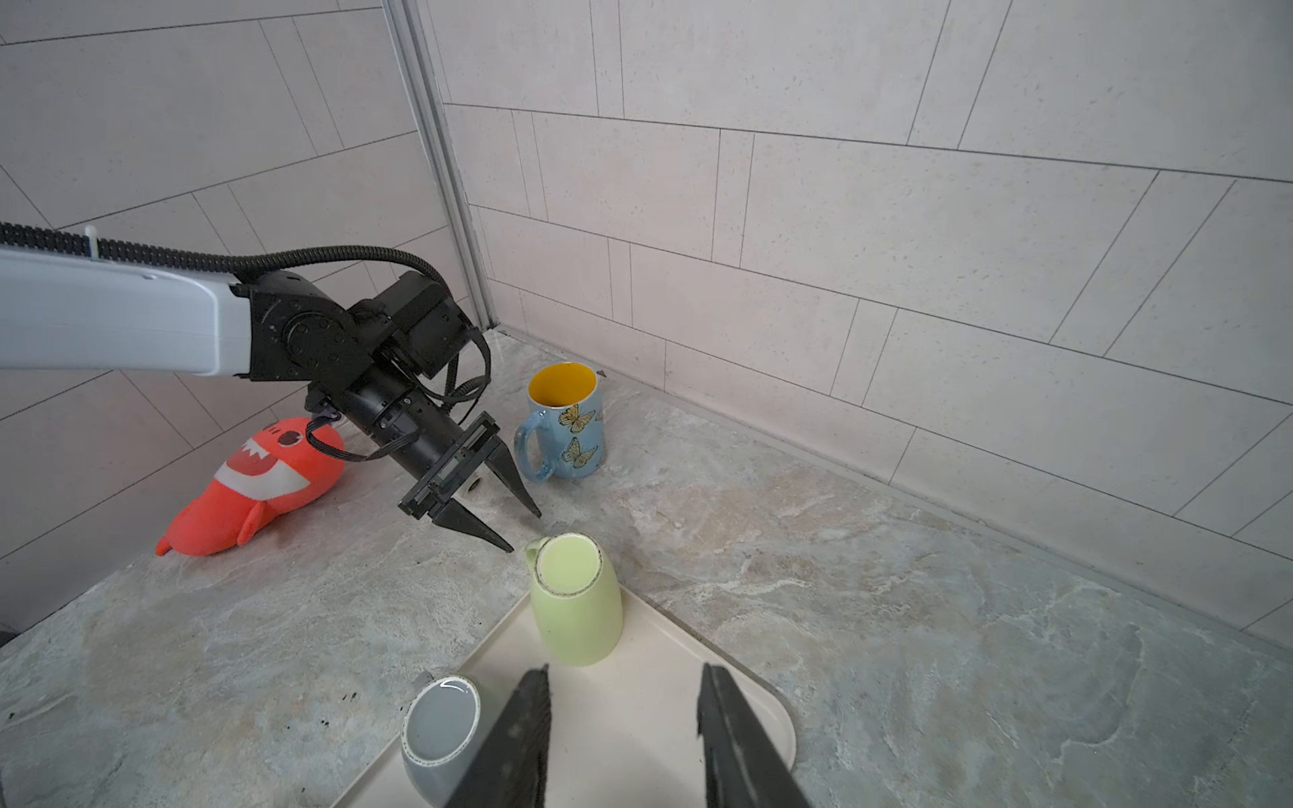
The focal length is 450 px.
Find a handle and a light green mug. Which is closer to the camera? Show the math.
Handle: pixel (532, 425), depth ~ 51.6 cm
Light green mug: pixel (576, 604), depth ~ 36.2 cm
Depths: 36.2 < 51.6
Closer: light green mug
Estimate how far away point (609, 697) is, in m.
0.401
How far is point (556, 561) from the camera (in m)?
0.378
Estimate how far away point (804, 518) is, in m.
0.522
